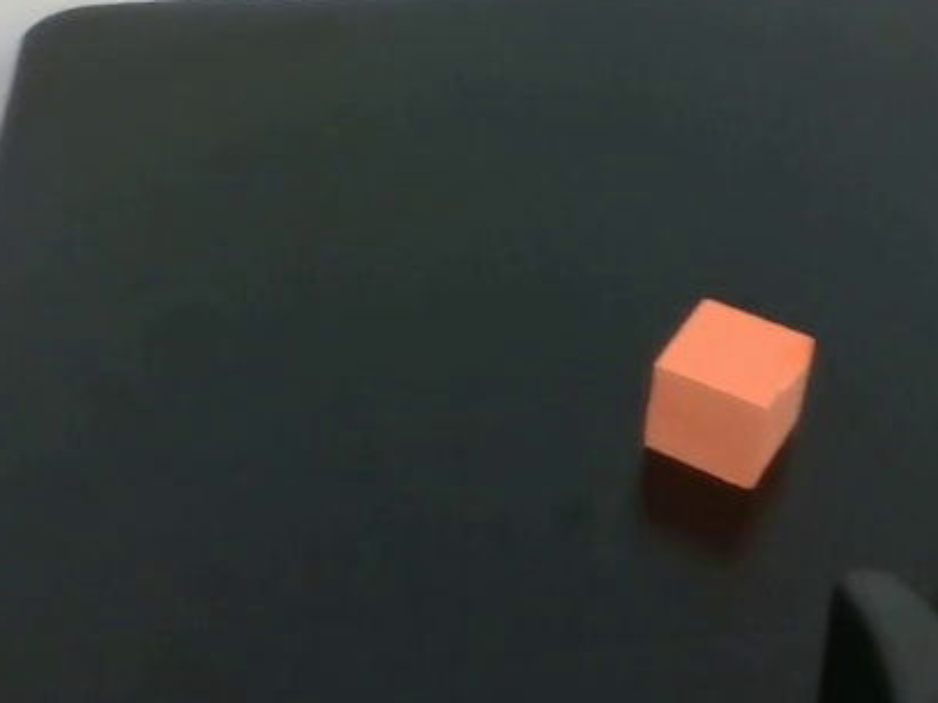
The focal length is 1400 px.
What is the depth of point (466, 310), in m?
0.495
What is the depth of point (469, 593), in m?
0.403
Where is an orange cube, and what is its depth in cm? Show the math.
Position in the image: (734, 392)
Edge pixels: (696, 468), (754, 317)
Size in pixels = √((754 − 696)² + (468 − 317)²) = 162 px
Physical size ≈ 5.0 cm
Distance = focal length × physical size ÷ size in pixels = 1400 × 5.0 ÷ 162 = 43.2 cm
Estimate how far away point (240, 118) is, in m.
0.593
